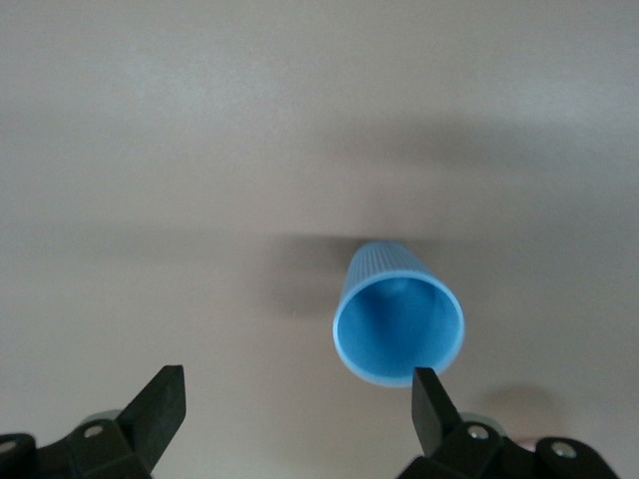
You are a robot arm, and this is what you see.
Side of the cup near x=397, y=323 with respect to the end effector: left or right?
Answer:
right
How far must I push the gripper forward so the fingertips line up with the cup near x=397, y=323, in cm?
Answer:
about 14.9 cm
